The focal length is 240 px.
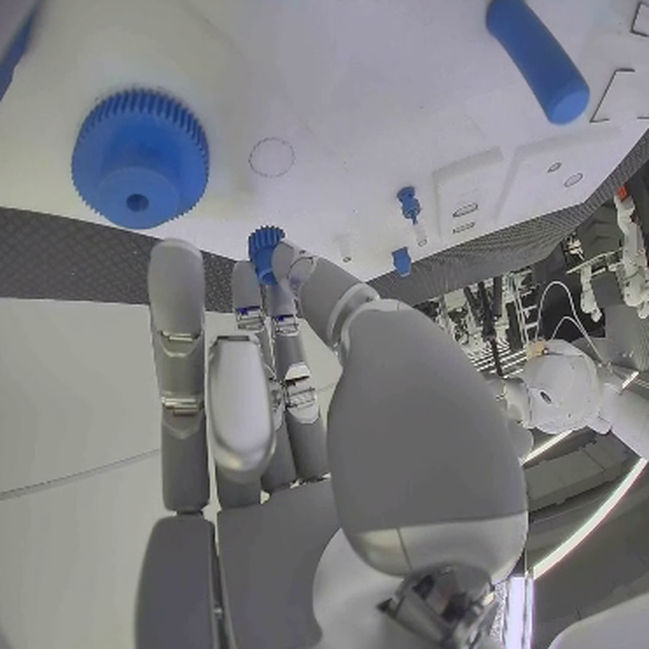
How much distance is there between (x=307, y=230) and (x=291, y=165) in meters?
0.071

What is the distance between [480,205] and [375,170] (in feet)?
0.413

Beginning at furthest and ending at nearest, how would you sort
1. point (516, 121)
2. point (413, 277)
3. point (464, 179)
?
1. point (413, 277)
2. point (464, 179)
3. point (516, 121)

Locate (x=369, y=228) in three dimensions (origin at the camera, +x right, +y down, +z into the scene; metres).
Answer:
(0.041, -0.071, 0.210)

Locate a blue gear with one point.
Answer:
(140,158)

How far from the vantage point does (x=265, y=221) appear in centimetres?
16.7

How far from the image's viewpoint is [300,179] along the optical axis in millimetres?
134

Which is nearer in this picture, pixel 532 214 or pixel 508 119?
pixel 508 119

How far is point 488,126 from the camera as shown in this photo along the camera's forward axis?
10.4cm

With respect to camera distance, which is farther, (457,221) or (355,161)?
(457,221)

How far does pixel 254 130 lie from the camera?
0.094m

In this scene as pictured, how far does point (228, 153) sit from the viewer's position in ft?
0.332

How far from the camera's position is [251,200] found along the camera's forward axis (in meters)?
0.141

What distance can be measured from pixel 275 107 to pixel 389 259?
0.233 metres

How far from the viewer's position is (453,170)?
141 millimetres

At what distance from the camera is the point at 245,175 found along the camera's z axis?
120 millimetres

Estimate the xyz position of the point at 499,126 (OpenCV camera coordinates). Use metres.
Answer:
(0.105, -0.100, 0.102)

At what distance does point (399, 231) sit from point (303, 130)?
153 millimetres
